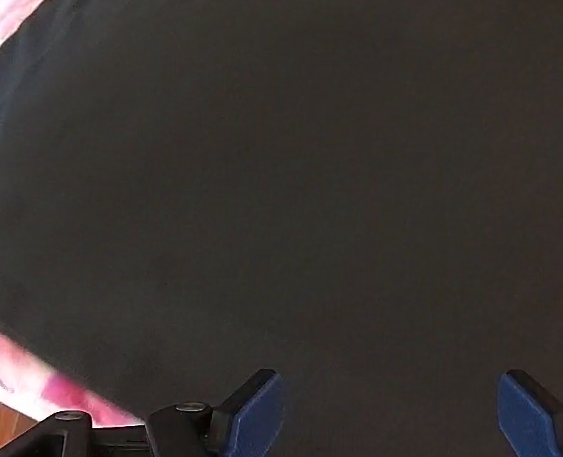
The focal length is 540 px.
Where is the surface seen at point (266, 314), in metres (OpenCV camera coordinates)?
(-0.007, 0.038, 0.242)

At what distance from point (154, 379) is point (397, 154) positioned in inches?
6.12

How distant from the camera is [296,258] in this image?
9.81 inches

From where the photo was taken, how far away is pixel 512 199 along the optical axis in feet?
0.785

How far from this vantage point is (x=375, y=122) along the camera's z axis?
0.270m

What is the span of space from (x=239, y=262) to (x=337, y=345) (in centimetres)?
6.0

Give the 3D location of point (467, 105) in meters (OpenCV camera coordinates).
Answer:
(0.094, -0.064, 0.266)

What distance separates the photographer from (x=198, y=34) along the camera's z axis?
31.6cm

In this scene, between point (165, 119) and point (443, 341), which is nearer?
point (443, 341)

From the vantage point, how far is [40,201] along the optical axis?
11.47 inches

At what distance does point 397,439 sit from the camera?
0.693ft

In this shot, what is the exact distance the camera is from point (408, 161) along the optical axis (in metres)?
0.257

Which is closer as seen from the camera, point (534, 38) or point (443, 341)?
point (443, 341)

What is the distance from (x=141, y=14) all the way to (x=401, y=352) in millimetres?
264

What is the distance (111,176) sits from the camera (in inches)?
11.38

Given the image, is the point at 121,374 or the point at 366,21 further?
the point at 366,21

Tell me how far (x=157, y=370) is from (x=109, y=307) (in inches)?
1.63

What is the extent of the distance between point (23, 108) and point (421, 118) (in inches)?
9.70

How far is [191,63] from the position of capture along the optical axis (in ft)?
1.009

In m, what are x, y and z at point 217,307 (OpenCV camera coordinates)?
(-0.030, 0.036, 0.248)

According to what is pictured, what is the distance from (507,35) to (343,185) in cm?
14.0
